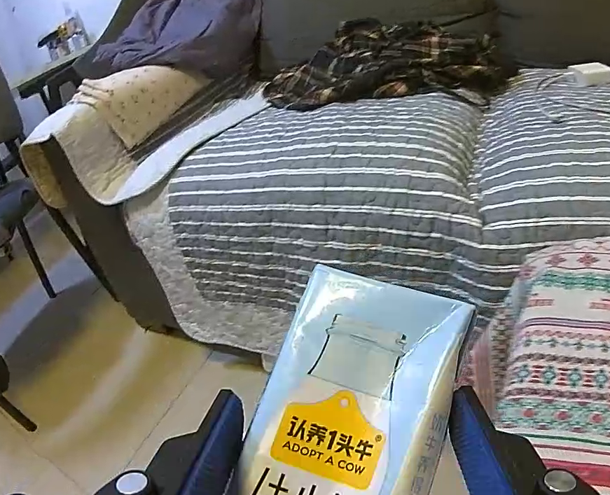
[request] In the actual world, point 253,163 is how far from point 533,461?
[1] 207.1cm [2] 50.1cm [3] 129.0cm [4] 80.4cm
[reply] 2
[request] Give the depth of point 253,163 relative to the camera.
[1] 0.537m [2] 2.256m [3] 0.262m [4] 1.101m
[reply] 1
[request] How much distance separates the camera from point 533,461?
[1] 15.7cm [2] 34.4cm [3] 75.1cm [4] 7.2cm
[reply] 4
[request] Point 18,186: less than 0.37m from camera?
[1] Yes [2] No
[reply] 2
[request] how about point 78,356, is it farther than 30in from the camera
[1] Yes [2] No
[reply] 1
